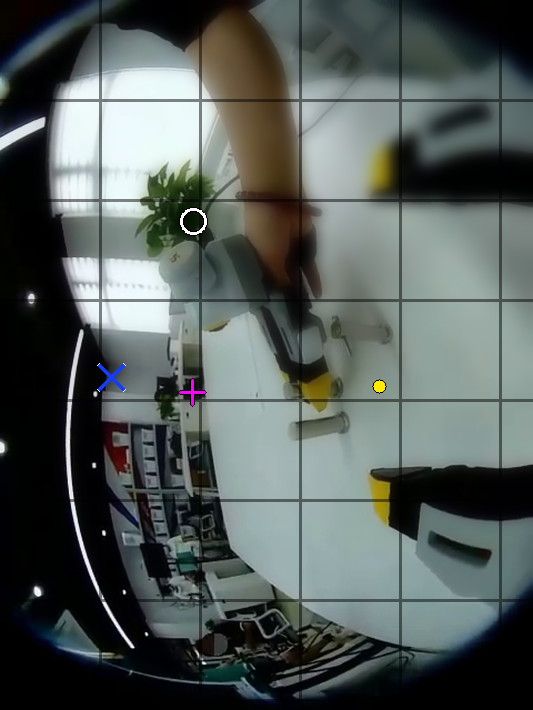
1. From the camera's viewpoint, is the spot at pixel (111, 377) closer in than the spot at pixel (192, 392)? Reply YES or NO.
NO.
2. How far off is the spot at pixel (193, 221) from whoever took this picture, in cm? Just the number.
69.0
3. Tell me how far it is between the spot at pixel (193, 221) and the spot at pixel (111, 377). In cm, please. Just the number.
572.0
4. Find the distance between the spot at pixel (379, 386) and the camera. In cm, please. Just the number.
20.0
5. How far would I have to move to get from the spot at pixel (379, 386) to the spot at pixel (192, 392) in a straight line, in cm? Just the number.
395.1
